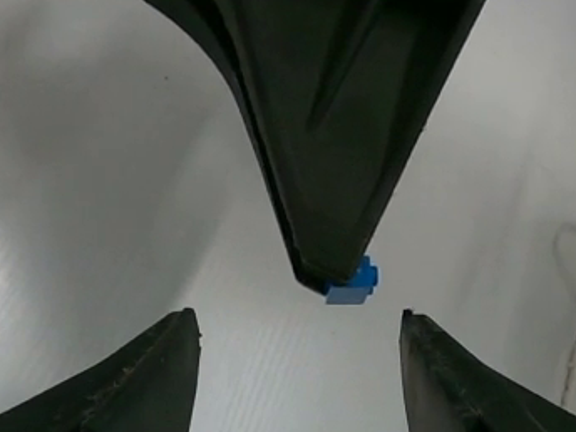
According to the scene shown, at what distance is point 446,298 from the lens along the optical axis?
0.410 metres

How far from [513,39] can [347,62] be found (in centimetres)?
40.5

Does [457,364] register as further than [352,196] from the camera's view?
No

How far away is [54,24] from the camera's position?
1.040 ft

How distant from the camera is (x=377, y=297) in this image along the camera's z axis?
0.381 m

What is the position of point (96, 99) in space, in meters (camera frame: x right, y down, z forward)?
(-0.090, -0.055, 0.319)

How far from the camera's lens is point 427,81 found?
161mm

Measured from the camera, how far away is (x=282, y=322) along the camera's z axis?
13.52 inches

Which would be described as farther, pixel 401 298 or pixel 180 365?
pixel 401 298

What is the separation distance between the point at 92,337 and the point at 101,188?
0.069 meters

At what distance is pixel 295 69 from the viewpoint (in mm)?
159

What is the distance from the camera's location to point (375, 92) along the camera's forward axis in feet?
0.522

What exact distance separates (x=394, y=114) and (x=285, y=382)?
21.1 cm

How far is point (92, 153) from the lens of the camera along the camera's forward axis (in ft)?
1.024

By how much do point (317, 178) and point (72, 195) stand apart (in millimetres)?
181

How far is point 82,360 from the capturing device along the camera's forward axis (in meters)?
0.287

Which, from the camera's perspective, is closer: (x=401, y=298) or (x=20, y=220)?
(x=20, y=220)

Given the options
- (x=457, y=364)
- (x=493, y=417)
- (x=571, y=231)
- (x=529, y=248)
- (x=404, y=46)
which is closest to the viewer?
(x=493, y=417)

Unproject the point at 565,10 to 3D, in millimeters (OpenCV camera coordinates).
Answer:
(242, -179, 566)

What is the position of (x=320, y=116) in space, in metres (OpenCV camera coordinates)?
(0.008, -0.023, 0.157)

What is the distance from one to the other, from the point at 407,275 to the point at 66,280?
20.0 centimetres

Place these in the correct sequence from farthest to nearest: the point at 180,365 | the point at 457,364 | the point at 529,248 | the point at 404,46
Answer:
the point at 529,248 > the point at 404,46 > the point at 180,365 > the point at 457,364

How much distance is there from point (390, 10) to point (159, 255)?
18.9 centimetres
